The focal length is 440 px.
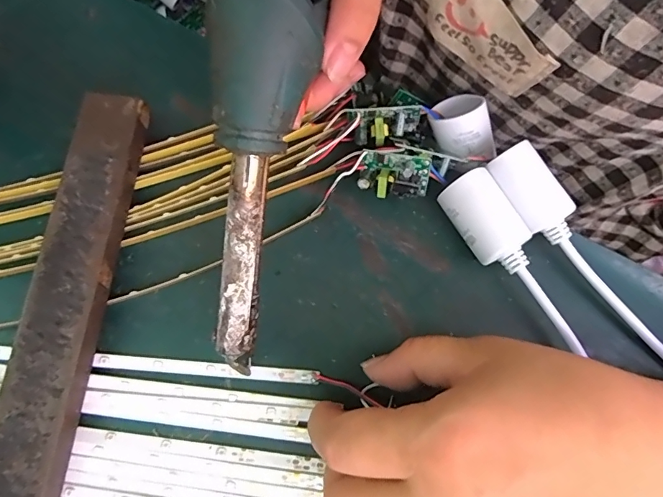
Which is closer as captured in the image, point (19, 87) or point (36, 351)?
point (36, 351)

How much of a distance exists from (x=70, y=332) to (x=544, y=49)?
23.0 centimetres

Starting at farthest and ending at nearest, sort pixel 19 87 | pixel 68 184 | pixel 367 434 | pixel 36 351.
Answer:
1. pixel 19 87
2. pixel 68 184
3. pixel 36 351
4. pixel 367 434

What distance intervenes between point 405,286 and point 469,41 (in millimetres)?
119

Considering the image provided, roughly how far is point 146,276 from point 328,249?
0.093 m

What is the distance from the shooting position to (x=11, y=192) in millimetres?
228

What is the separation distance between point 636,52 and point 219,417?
0.720ft

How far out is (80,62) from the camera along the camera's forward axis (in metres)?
0.266

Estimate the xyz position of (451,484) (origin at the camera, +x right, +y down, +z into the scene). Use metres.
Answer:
(0.035, 0.069, 0.130)

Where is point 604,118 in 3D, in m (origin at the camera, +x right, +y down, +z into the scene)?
(0.114, -0.054, 0.185)

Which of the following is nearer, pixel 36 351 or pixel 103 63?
pixel 36 351

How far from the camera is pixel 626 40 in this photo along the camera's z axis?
15.5 cm

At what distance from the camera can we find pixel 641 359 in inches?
8.61

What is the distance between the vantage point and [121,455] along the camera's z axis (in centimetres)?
19.5

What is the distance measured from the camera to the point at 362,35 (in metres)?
0.191

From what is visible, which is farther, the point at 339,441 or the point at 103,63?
the point at 103,63

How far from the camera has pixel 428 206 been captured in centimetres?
23.9

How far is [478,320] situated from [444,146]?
95 mm

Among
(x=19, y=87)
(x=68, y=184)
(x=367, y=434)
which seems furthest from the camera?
(x=19, y=87)

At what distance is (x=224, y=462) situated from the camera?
195mm

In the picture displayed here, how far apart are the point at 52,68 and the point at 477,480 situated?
0.998 ft

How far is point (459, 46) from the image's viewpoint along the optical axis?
206 mm

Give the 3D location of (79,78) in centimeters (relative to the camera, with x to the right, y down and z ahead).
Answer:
(-14.9, -10.1, 26.2)
